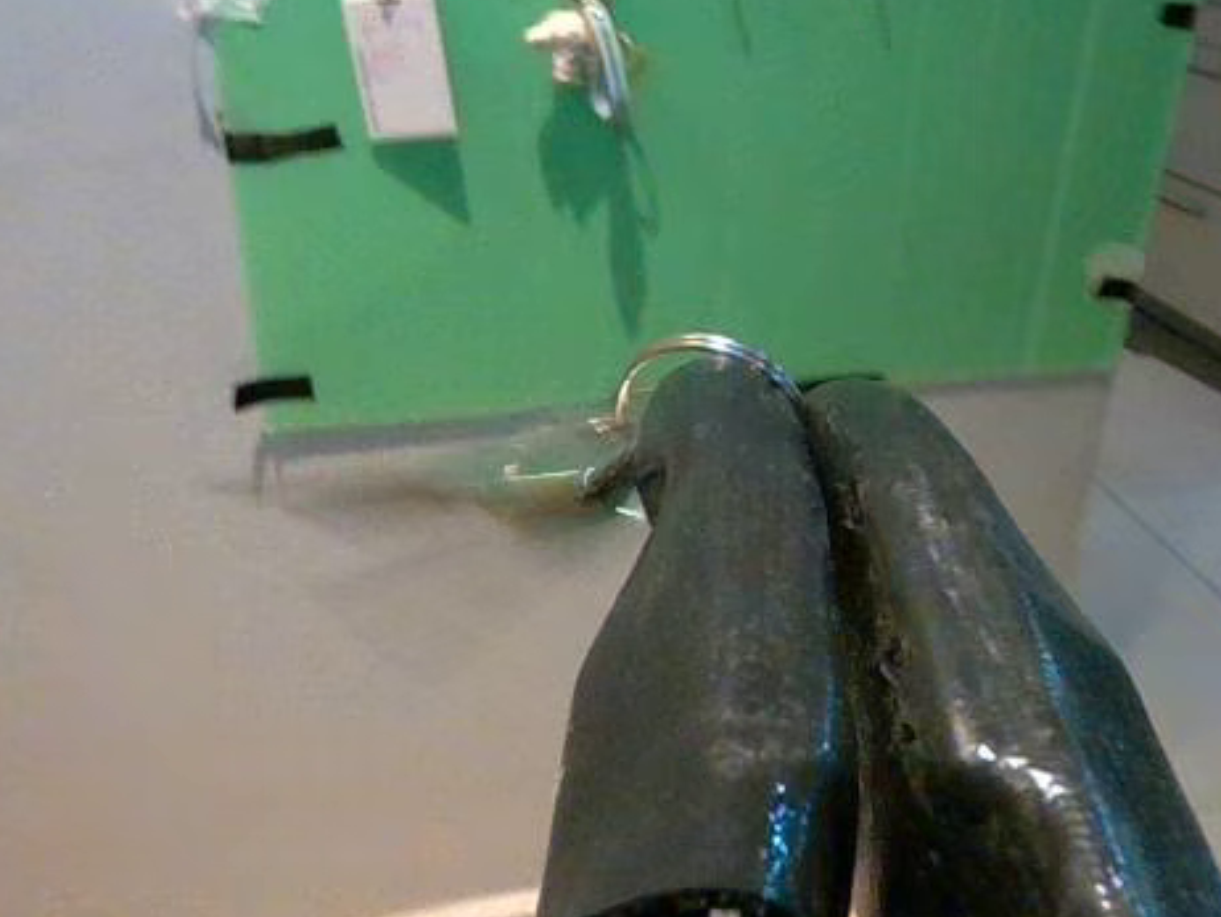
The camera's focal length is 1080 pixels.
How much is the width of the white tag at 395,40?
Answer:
About 43 mm across.
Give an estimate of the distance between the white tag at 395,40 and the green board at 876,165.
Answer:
About 281 mm apart.
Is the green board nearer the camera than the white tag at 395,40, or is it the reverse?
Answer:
The white tag is the nearer one.
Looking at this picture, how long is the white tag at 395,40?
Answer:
I make the white tag at 395,40 about 69 mm.
